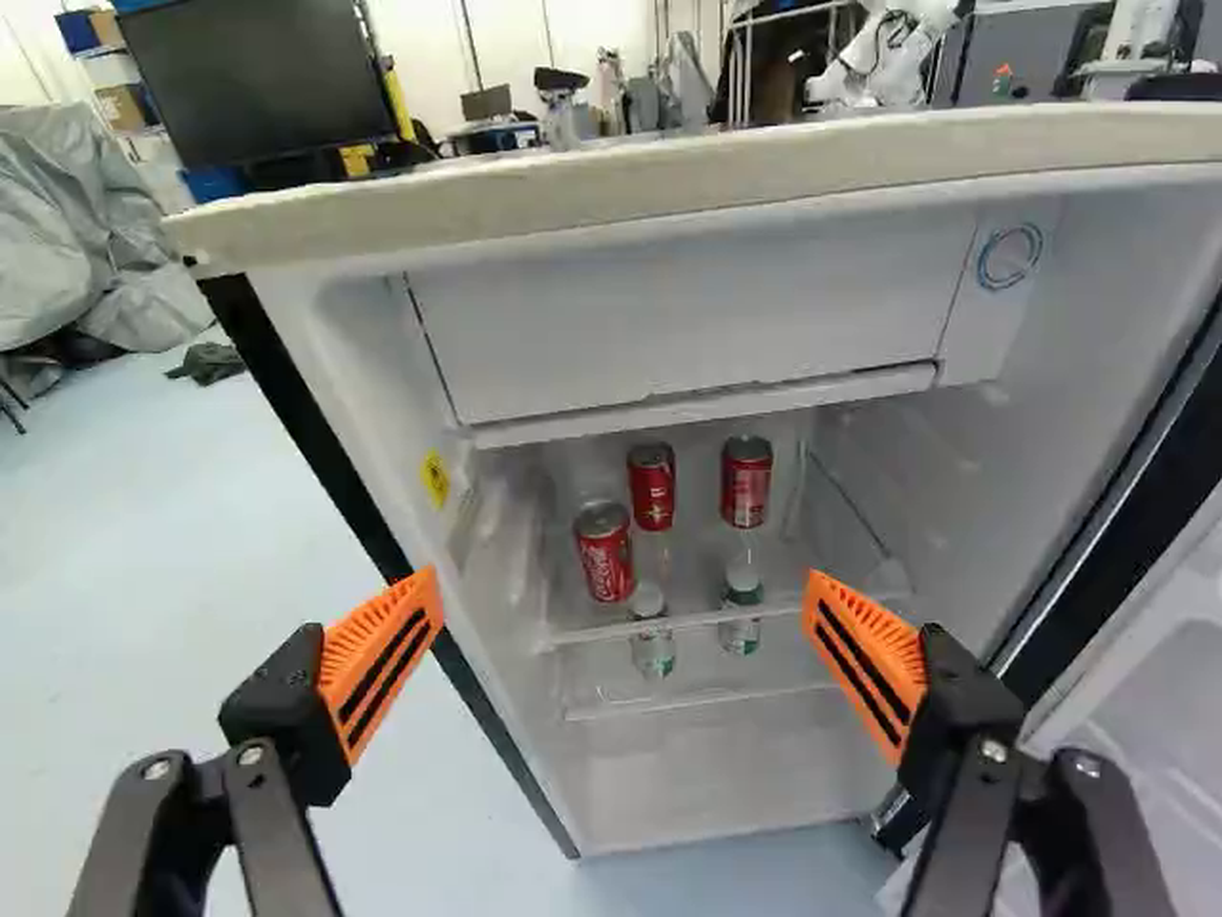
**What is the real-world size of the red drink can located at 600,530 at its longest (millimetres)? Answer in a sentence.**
I'd say 107 millimeters.

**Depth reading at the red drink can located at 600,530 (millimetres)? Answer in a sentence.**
I'd estimate 446 millimeters.

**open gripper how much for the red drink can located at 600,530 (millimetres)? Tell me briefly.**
51 millimeters, roughly.

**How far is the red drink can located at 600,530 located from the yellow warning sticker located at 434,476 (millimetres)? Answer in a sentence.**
The distance is about 192 millimeters.

